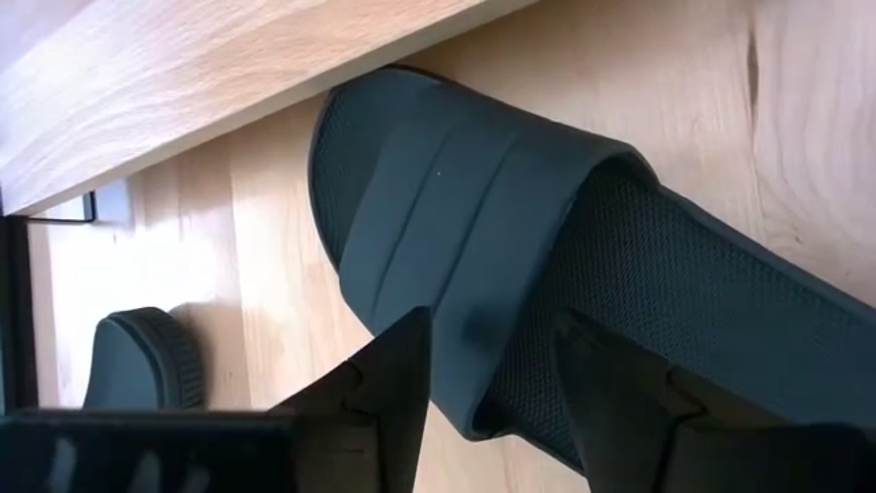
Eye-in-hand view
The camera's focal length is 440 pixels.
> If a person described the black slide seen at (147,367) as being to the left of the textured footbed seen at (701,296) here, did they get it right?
yes
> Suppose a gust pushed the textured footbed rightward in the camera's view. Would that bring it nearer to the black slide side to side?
no
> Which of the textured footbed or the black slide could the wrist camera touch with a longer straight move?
the black slide
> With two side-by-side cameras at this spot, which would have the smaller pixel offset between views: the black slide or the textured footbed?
the black slide
